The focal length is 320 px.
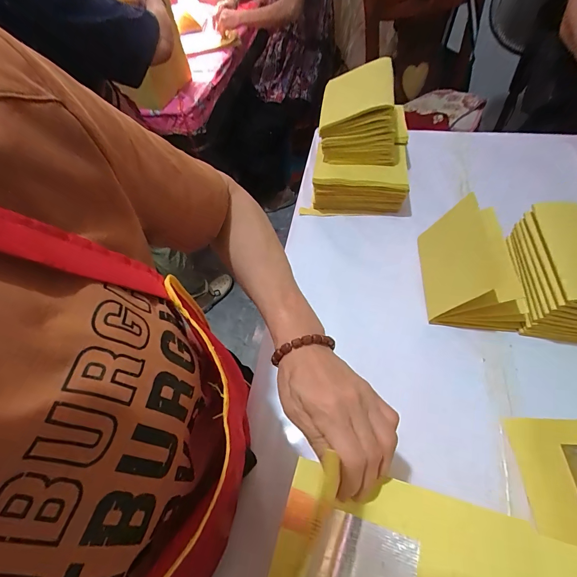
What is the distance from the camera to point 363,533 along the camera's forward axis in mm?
237

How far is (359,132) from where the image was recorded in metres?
0.531

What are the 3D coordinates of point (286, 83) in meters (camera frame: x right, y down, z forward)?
(-0.007, -0.920, 1.439)

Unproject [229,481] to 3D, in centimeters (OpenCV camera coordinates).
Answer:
(-5.1, 16.5, 27.4)

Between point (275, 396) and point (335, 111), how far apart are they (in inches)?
24.56

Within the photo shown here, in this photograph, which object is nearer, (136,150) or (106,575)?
(106,575)

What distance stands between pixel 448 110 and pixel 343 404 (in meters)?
1.390

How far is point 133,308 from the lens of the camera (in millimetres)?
178

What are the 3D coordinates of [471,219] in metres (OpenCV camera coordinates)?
(0.276, -0.104, 0.485)

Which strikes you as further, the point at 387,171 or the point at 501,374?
the point at 387,171

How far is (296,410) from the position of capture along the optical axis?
24.1 centimetres

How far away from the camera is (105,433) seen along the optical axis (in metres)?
0.145

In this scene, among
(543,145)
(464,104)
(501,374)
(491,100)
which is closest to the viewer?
(501,374)

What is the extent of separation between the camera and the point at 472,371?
0.435m

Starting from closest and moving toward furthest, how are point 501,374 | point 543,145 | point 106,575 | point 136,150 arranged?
1. point 106,575
2. point 136,150
3. point 501,374
4. point 543,145

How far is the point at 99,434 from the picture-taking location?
144 millimetres

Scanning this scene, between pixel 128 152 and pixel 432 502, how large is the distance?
331 millimetres

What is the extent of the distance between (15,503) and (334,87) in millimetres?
747

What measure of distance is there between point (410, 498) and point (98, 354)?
9.63 inches

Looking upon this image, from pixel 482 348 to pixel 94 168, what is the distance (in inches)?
18.72

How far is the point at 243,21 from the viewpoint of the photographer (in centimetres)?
121.1

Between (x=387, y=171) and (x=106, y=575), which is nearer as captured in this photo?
(x=106, y=575)

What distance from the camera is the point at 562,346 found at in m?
0.438
